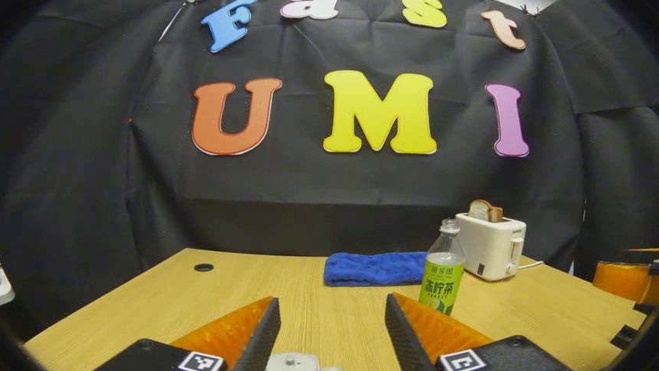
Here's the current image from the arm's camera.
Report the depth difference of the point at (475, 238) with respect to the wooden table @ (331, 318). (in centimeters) Roughly 15.2 centimetres farther from the camera.
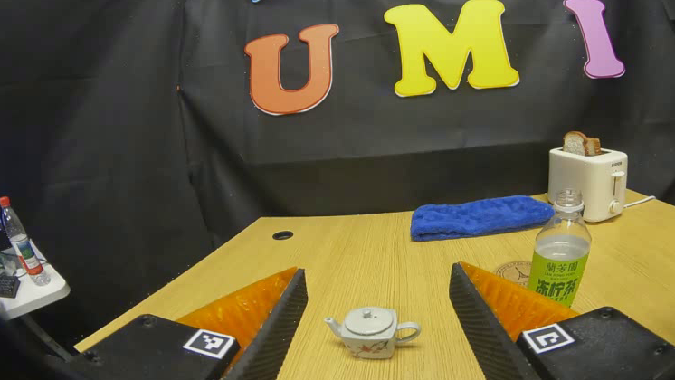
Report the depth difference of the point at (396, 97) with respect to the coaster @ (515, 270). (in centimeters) Roughly 32.1 centimetres farther from the camera.
